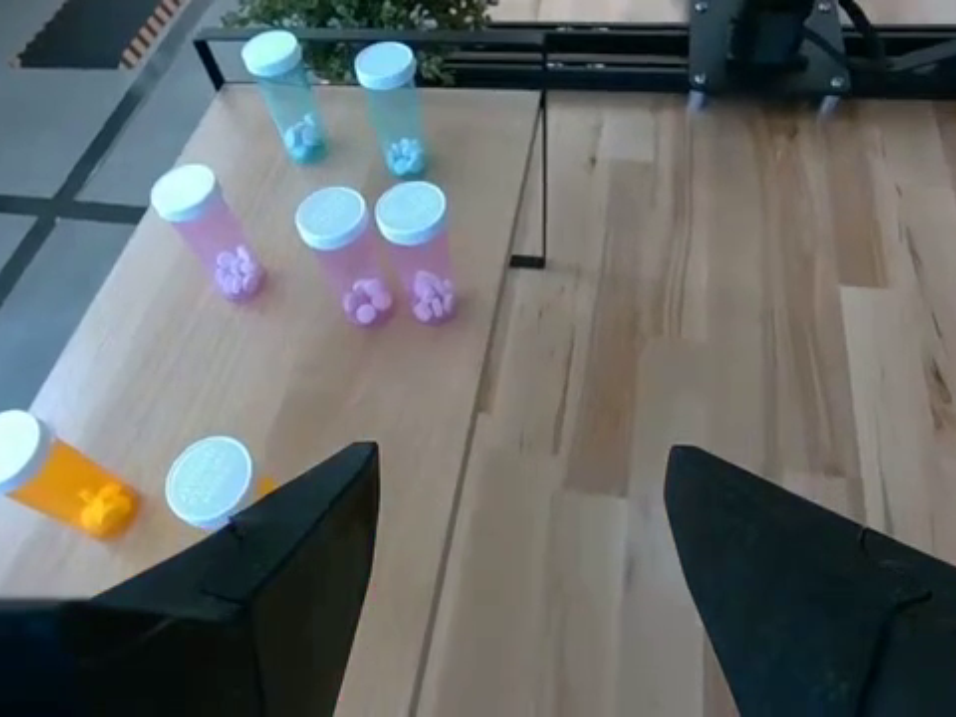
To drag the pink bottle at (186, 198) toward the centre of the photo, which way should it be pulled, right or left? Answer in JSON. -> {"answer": "right"}
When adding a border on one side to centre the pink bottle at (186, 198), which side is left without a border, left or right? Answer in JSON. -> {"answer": "right"}
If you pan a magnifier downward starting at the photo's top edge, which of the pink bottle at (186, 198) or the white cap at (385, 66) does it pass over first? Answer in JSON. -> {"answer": "the white cap"}
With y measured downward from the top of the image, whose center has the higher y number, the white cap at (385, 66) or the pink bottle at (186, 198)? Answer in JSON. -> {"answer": "the pink bottle"}
